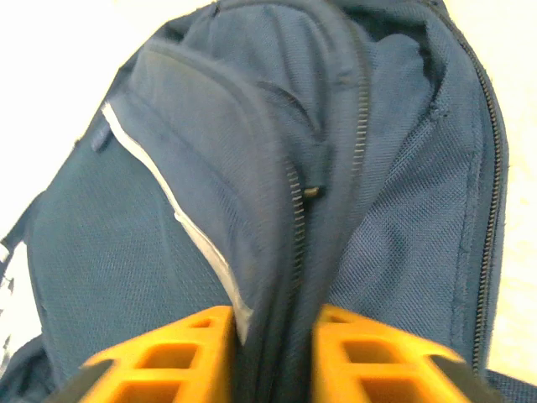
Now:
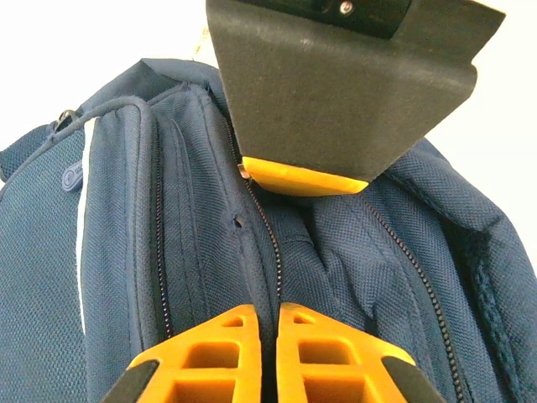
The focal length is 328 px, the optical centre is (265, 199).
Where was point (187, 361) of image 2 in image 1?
on the gripper
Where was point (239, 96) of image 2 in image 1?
moved
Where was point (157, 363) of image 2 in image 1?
on the gripper
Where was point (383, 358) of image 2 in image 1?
on the gripper
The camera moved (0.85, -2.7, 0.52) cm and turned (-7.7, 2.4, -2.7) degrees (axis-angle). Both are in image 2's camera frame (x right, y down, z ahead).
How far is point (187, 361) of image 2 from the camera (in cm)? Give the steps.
In image 1: it moves with the camera, so can't triangulate
Estimated depth ≈ 6.5 cm
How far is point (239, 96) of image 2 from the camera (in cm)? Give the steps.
In image 1: it moved, so can't triangulate
Estimated depth ≈ 7.1 cm
